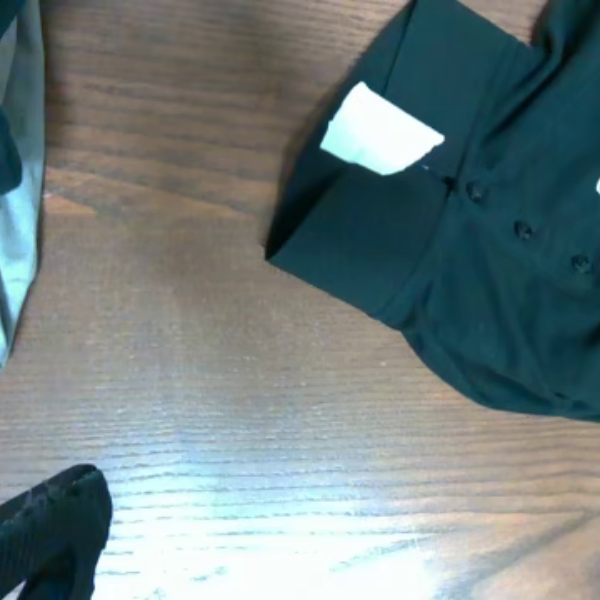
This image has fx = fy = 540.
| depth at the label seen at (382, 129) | 31.2 cm |
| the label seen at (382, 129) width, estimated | 5.3 cm |
